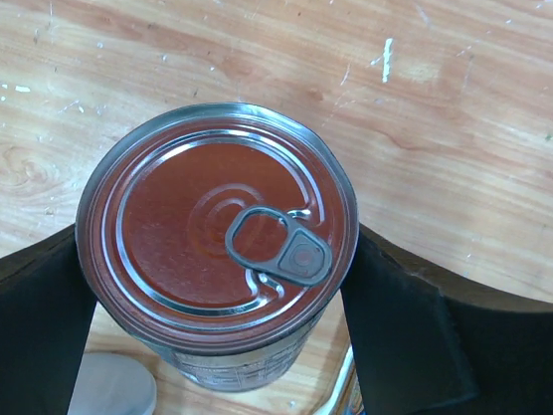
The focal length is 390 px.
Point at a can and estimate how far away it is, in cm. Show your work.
Position in the image: (217, 226)
Edges: (146, 343), (285, 116)
Apparent span = sqrt((285 - 146)^2 + (343 - 116)^2) = 266 px
Actual span ≈ 7.9 cm
Depth = focal length * actual span / apparent span = 390 * 7.9 / 266 = 11.6 cm
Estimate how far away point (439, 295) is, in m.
0.07
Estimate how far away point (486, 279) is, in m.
0.23
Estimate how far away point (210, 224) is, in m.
0.11
